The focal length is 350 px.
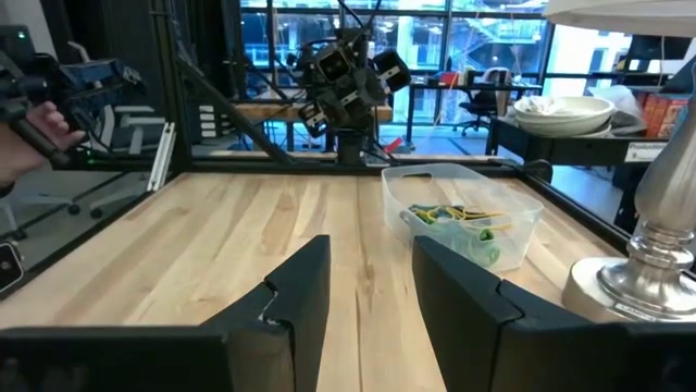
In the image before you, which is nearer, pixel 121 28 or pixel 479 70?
pixel 121 28

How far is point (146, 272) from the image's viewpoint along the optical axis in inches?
16.21

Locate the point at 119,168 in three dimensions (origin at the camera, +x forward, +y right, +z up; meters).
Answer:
(0.771, -0.501, 0.057)

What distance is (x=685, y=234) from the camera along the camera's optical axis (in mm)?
302

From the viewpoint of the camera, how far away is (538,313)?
6.3 cm

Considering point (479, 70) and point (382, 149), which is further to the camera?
point (479, 70)

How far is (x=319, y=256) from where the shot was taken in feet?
0.283

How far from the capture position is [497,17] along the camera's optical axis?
14.526ft

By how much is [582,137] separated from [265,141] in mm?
1079

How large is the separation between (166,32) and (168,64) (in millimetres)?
59

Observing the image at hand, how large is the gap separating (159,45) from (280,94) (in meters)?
1.222

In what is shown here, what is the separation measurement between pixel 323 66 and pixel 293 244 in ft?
0.954

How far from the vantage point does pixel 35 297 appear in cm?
36.3

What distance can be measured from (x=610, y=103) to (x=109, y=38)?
3.600 metres

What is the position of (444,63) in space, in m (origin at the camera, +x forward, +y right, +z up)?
(4.556, 1.254, 1.687)

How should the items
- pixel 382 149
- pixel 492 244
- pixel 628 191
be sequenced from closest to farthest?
pixel 492 244 < pixel 382 149 < pixel 628 191

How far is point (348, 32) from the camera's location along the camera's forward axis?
0.592 m

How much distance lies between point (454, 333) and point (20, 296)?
0.469 meters

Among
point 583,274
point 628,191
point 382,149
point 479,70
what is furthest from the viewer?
point 479,70

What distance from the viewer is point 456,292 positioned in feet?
0.254

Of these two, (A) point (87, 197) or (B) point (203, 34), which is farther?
(B) point (203, 34)

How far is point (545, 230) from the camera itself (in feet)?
1.757

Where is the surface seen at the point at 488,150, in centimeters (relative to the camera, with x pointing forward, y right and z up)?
(163.2, 65.5, 20.1)
